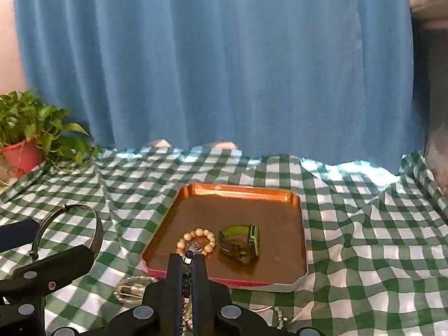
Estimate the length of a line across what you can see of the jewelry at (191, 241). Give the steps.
Actual size ≈ 6.3 cm
Endpoints: (177, 243), (215, 240)
Size in the image = √((215 - 177)² + (243 - 240)²) = 38 px
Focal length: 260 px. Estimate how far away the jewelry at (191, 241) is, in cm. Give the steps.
Distance from the camera = focal length · actual size / size in the image = 260 · 6.3 / 38 = 43.1 cm
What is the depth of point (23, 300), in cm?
8.8
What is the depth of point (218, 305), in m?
0.08
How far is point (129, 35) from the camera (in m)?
0.61
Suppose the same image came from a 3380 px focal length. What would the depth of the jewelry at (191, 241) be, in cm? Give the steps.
Distance from the camera = focal length · actual size / size in the image = 3380 · 6.3 / 38 = 560.4 cm
